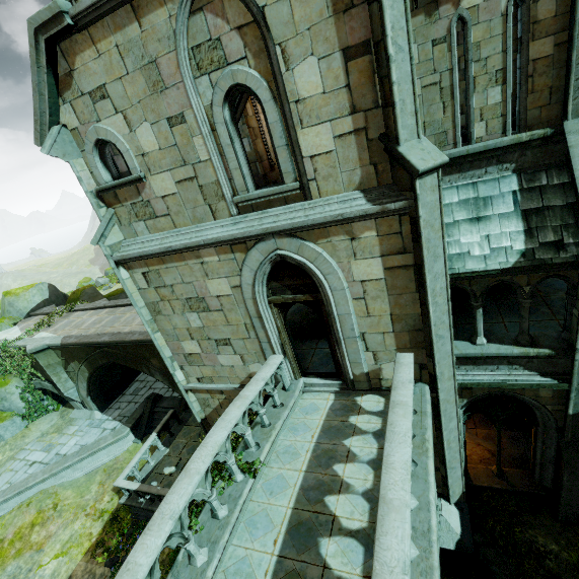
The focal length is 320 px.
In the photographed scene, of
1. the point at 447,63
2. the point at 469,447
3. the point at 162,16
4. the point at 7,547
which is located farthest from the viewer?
the point at 7,547

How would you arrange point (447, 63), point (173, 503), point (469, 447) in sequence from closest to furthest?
1. point (173, 503)
2. point (447, 63)
3. point (469, 447)

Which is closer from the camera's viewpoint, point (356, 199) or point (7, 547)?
point (356, 199)

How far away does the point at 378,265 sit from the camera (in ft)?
21.1

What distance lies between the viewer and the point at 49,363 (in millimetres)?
17082

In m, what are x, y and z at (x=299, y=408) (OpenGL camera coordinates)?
(0.27, -3.02, -8.23)

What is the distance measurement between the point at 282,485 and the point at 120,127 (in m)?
8.02

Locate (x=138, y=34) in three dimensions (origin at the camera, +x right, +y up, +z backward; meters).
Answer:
(-2.74, 4.63, -5.97)

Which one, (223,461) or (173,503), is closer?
(173,503)

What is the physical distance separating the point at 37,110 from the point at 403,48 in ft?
24.4

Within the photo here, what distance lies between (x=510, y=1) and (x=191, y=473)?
9996 millimetres

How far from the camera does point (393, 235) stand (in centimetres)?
606

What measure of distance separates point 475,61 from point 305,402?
27.8 feet

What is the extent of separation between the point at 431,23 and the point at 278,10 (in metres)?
3.45

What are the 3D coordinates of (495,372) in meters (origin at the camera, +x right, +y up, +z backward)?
(5.33, -2.15, -8.29)

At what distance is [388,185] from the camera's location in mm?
5812

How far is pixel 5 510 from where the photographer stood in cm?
1520

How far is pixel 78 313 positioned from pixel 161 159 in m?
17.0

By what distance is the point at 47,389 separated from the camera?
65.5 ft

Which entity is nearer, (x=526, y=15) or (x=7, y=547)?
(x=526, y=15)

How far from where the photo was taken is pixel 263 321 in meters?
8.07

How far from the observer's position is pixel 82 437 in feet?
56.3

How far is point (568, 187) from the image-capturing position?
6.63 m
